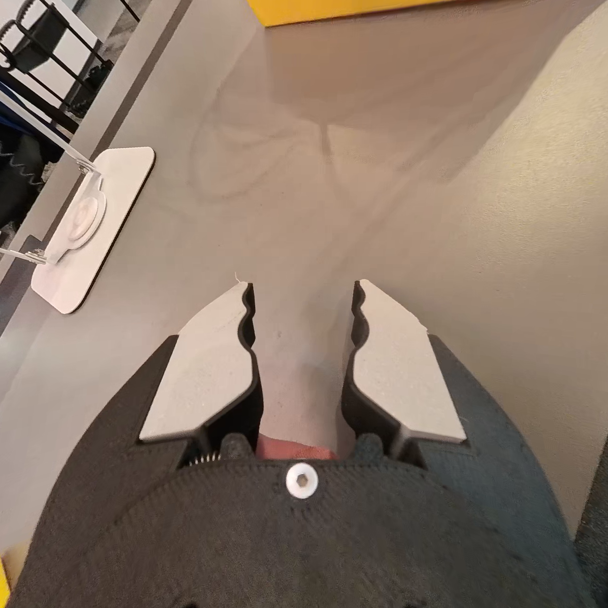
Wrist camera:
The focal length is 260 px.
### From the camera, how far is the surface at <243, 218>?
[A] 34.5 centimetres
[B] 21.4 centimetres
B

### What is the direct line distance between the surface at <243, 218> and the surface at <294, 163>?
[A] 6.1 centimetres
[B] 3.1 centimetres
A

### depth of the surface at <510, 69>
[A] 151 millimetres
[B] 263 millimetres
A

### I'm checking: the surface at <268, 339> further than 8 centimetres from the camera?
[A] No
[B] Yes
B

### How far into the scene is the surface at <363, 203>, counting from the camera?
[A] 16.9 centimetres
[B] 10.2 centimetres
A

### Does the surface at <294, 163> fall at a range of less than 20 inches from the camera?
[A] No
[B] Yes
B

